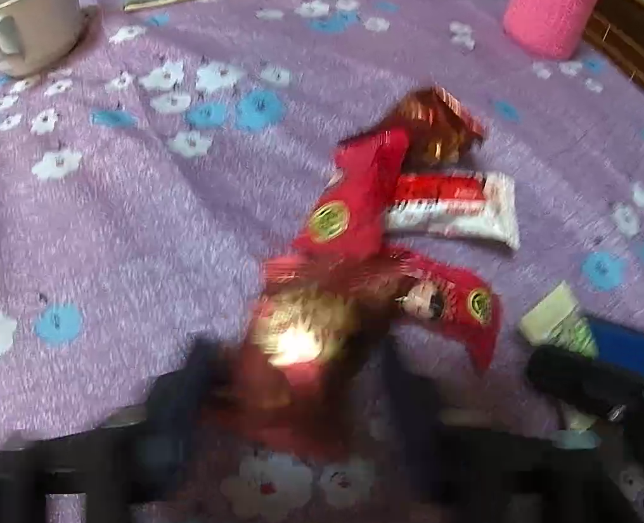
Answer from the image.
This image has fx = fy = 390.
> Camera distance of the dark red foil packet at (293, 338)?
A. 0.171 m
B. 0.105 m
B
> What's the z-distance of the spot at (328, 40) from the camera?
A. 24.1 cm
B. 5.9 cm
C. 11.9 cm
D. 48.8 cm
A
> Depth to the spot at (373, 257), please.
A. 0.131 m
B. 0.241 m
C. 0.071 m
A
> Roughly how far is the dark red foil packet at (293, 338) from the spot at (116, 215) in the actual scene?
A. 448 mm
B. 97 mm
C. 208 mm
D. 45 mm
B
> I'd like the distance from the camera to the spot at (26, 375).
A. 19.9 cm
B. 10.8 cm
B
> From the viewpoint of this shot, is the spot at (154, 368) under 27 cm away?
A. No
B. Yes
B
